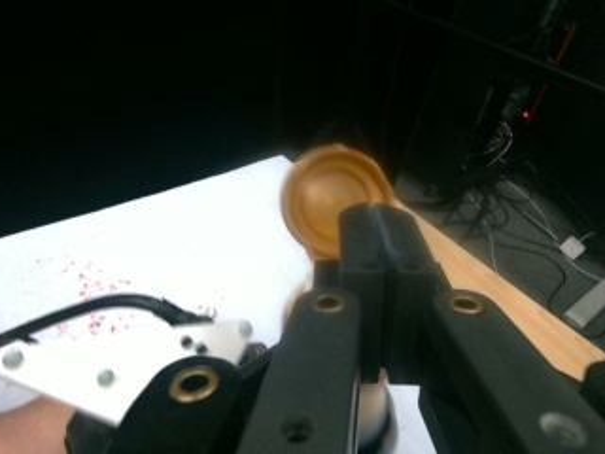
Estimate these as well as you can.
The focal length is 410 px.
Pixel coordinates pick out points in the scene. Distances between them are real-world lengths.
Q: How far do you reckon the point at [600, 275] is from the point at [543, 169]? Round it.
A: 2 ft
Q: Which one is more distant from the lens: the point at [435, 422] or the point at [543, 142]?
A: the point at [543, 142]
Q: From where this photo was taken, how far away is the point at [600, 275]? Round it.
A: 5 ft
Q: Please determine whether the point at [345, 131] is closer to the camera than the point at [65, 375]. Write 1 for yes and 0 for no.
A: 0
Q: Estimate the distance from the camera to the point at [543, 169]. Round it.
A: 6 ft
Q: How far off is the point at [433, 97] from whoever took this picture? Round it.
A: 5 ft
